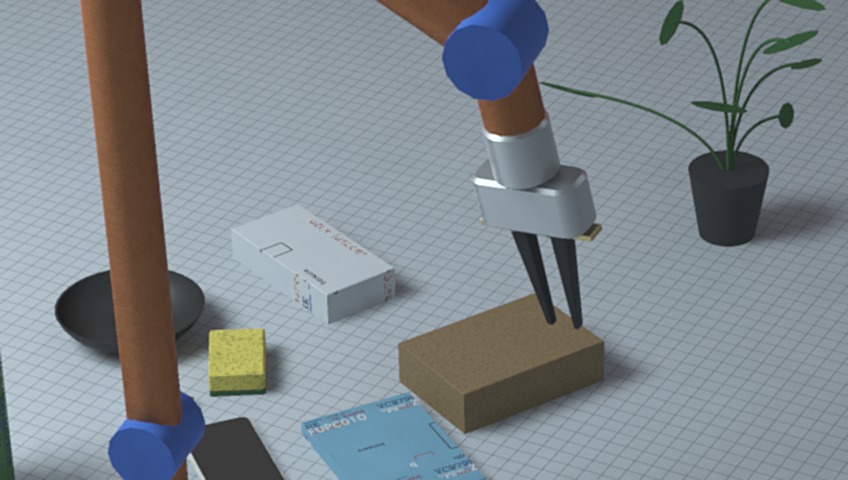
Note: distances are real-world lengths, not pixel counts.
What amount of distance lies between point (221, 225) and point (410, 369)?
41.4 centimetres

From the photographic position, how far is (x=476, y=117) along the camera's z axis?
350.1cm

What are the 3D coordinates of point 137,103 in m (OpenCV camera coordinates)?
(-0.238, -0.113, 2.434)

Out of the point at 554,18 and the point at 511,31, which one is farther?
the point at 554,18

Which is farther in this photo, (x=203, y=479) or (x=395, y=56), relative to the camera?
(x=395, y=56)

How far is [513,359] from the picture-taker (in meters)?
2.940

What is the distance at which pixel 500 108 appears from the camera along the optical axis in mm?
2273

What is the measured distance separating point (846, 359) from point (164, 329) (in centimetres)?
81.0

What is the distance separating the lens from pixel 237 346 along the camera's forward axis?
301.3cm

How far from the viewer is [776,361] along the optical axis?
9.886ft

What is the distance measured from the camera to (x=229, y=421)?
292.7 cm

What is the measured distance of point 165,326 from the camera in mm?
2545

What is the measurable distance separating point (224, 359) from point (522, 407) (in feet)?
1.018

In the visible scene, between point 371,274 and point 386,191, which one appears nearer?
point 371,274

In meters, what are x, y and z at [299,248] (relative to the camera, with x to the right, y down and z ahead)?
(-0.134, 0.009, 3.166)

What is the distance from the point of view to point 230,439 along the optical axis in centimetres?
289.9

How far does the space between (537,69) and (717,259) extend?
50.6 cm
